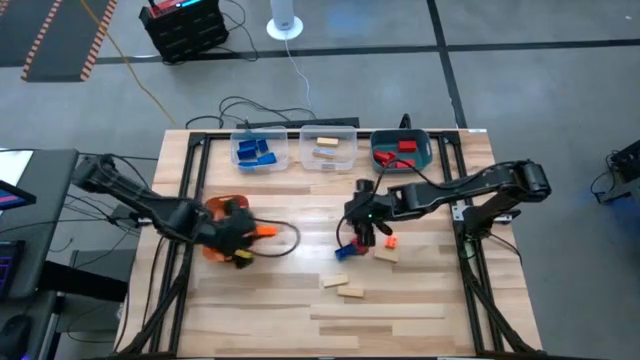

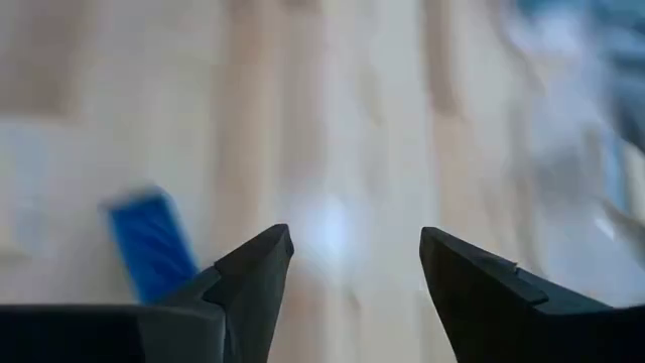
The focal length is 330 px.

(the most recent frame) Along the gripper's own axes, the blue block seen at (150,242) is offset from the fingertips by 114mm to the left, 42mm down and 70mm forward.
